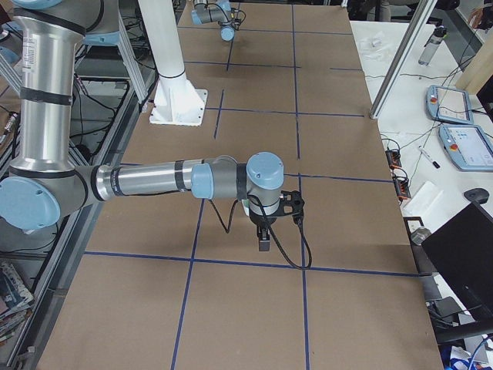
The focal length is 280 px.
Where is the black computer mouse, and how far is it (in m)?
(477, 194), 1.272 m
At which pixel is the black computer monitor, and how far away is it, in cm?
(464, 247), 81.5 cm
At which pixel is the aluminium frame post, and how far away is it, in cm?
(421, 14), 102.2 cm
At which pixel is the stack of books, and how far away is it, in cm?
(16, 300), 151.9 cm
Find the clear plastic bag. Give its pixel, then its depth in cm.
(375, 48), 194.8 cm
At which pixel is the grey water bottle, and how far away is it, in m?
(429, 51), 1.802 m
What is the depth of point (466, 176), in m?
1.358
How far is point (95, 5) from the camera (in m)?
0.590
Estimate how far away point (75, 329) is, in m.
0.894
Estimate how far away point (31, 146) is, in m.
0.566
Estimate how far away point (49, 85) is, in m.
0.551
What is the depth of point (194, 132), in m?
1.381
